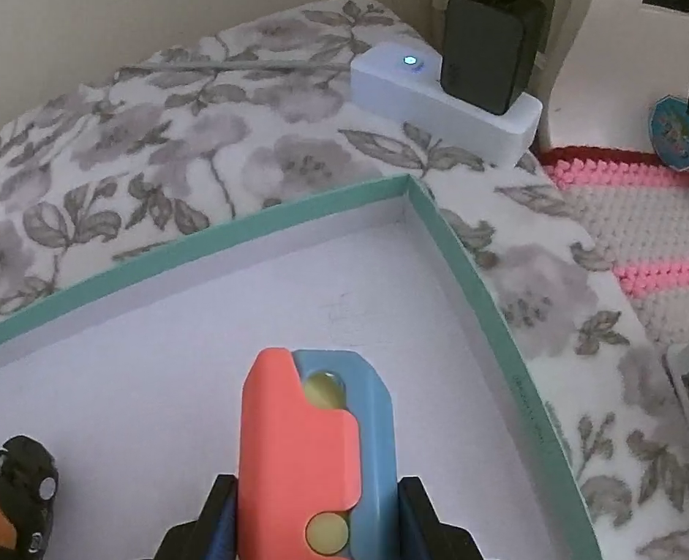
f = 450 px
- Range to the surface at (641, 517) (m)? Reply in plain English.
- Measured from the camera, the surface at (641, 517) is 0.138 m away.
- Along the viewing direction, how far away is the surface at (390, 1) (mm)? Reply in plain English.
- From the viewpoint of this photo, the surface at (390, 1) is 427 mm away.
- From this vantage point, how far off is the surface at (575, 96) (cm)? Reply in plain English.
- The surface at (575, 96) is at a depth of 24.1 cm.
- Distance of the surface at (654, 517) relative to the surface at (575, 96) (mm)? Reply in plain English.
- A straight line from the surface at (575, 96) to the surface at (654, 517) would be 237 mm long.
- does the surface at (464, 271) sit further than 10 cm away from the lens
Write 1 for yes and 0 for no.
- 1
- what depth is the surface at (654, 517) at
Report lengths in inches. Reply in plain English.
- The surface at (654, 517) lies at roughly 5.4 in from the camera.
